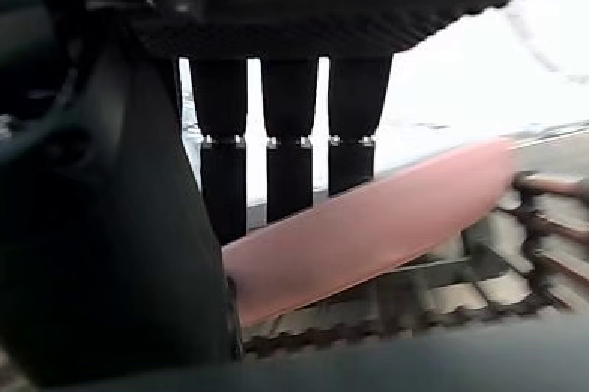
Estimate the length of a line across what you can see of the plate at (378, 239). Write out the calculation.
True size: about 2.4 cm
Opposite edges: (357, 188), (391, 270)
Size in pixels = sqrt((391 - 357)^2 + (270 - 188)^2) = 89 px
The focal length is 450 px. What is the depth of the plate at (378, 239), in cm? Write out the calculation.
Depth = focal length * true size / size in pixels = 450 * 2.4 / 89 = 12.1 cm
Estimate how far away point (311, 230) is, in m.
0.119
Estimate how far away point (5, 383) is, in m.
0.163
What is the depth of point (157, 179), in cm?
5.8
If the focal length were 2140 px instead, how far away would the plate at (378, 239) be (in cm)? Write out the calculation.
Depth = focal length * true size / size in pixels = 2140 * 2.4 / 89 = 57.7 cm
